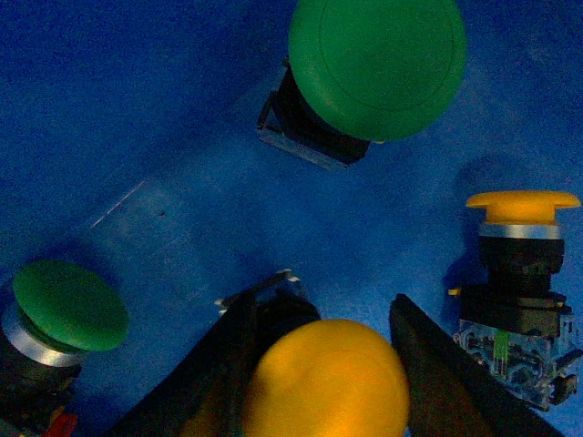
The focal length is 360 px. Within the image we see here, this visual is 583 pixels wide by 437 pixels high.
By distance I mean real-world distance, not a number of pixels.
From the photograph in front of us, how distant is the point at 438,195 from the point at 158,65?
0.124m

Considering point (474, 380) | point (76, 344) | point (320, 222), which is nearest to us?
point (474, 380)

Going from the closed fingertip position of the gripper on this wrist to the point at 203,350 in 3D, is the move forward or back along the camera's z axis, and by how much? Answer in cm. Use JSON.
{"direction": "back", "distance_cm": 2.8}

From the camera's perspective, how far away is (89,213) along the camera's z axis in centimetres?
13.0

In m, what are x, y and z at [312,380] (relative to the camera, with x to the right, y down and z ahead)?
(0.005, 0.032, 0.073)

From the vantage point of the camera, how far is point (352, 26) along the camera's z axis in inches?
2.76

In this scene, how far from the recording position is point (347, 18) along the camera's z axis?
7.0 cm

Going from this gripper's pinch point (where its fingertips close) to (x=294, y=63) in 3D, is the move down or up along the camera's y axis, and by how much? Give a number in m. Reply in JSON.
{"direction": "up", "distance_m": 0.054}

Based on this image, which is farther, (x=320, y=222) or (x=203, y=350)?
(x=320, y=222)

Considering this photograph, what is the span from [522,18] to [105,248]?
0.206 metres

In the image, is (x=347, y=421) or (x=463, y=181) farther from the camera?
(x=463, y=181)

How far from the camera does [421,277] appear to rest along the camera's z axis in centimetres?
16.0

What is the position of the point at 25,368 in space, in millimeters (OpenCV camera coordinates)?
(-78, 43, 106)

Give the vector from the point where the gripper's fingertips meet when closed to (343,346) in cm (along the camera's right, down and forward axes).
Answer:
(0.2, 0.5, -2.5)

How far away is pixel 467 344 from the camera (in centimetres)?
15.0

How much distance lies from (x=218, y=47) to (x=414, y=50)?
7.2 centimetres

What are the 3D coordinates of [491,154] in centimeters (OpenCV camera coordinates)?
(9.3, -3.2, 16.7)

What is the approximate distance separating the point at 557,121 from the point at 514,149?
0.028 metres

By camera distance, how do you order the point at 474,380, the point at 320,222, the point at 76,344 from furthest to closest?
the point at 320,222 > the point at 76,344 > the point at 474,380

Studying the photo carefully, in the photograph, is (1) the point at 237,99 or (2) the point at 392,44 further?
(1) the point at 237,99

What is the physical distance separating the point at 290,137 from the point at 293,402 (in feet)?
0.270

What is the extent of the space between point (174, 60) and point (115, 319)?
0.087 metres

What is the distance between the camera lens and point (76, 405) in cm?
13.1

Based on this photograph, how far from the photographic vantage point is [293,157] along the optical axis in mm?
147

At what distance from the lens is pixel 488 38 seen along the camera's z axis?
0.165 metres

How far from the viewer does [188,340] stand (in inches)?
5.50

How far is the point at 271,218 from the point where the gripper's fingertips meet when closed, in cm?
5.2
